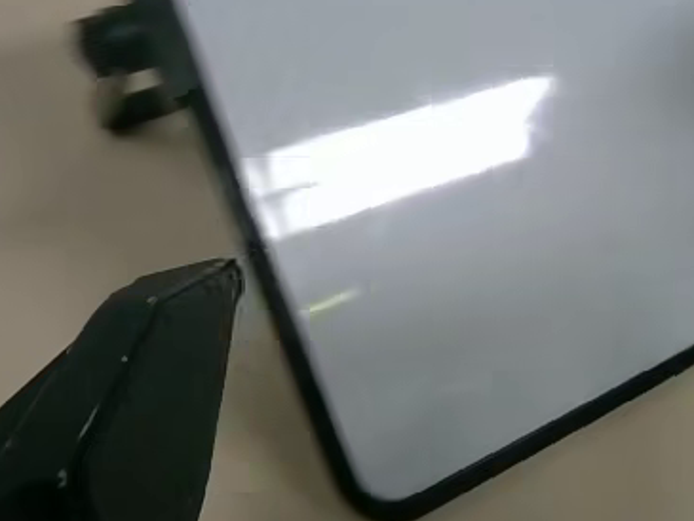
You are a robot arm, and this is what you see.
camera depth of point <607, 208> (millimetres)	181
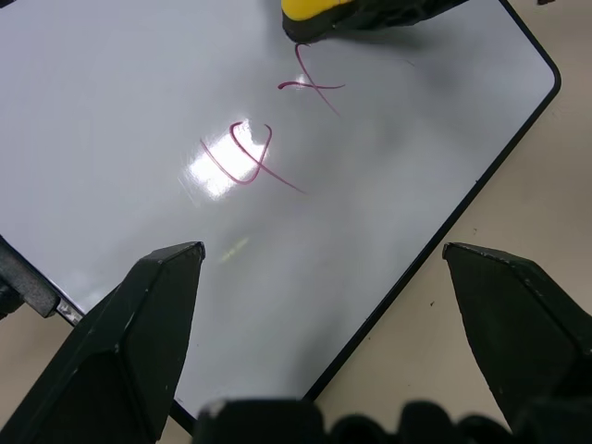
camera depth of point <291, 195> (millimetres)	165
